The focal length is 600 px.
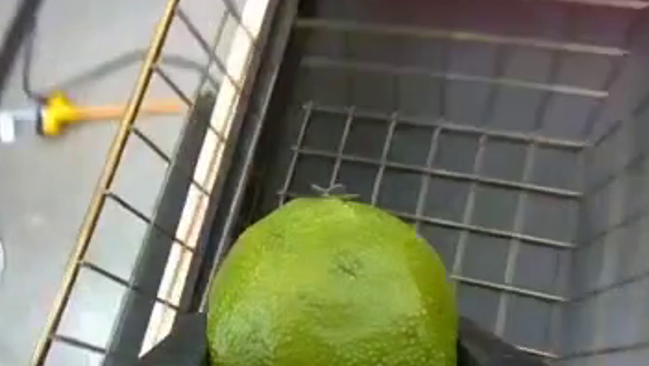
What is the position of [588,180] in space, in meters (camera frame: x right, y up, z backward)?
(0.137, 0.001, -0.324)

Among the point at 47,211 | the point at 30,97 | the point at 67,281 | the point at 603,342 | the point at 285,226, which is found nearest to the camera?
the point at 285,226

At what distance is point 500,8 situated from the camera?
1.234 ft

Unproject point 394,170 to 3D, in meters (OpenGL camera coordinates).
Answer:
(0.039, 0.006, -0.343)

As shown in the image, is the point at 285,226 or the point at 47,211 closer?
the point at 285,226

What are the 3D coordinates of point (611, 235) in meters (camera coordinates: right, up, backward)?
(0.143, -0.027, -0.311)

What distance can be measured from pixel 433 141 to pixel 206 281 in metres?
0.15

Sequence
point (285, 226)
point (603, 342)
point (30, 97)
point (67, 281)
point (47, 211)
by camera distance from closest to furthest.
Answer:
1. point (285, 226)
2. point (67, 281)
3. point (603, 342)
4. point (47, 211)
5. point (30, 97)

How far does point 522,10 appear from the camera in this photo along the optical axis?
37.4 centimetres

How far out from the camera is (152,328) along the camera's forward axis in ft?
1.01

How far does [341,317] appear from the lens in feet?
0.28

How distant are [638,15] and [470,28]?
0.296 feet

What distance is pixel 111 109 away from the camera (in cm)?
146.5

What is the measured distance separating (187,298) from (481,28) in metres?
0.23

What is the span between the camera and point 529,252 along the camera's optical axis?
0.31m

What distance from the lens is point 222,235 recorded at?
32.3 cm

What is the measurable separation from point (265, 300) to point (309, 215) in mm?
18

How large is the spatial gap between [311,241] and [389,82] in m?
0.29

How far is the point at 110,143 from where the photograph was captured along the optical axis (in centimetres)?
142.2

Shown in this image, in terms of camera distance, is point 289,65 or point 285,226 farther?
point 289,65

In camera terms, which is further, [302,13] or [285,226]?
[302,13]

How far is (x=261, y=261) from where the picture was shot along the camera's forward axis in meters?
0.09

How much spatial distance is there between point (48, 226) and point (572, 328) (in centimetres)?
131.5
